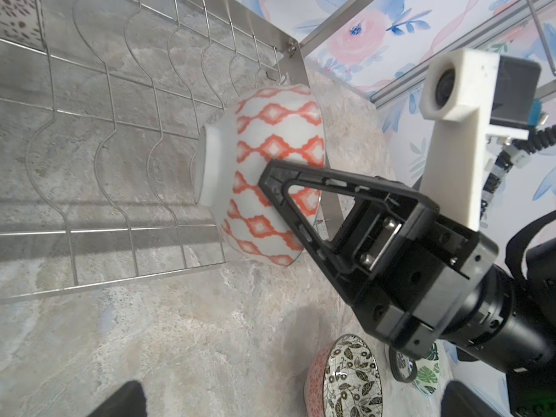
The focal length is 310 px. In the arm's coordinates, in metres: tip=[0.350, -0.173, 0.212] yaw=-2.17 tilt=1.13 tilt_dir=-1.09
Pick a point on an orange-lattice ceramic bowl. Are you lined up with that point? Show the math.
Orange-lattice ceramic bowl: at (273, 127)
Going straight down, the gripper lands at: (93, 392)
Offset right in the picture ≈ 0.006 m
Offset up in the picture ≈ 0.118 m
Picture right, in the arm's axes = (cos(yaw), sin(yaw)) = (cos(-2.17), sin(-2.17)) = (-0.564, -0.826)
Picture up, in the arm's axes = (-sin(yaw), cos(yaw)) = (0.826, -0.564)
Move = offset right * picture right + offset up * picture up = 0.006 * (-0.564, -0.826) + 0.118 * (0.826, -0.564) = (0.094, -0.072) m
Goal = tip + move = (0.350, -0.173) + (0.094, -0.072) = (0.444, -0.245) m
Length of the move = sqrt(0.094^2 + (-0.072)^2) = 0.118 m
Lined up (within 0.02 m)? 0.118 >= 0.02, so no
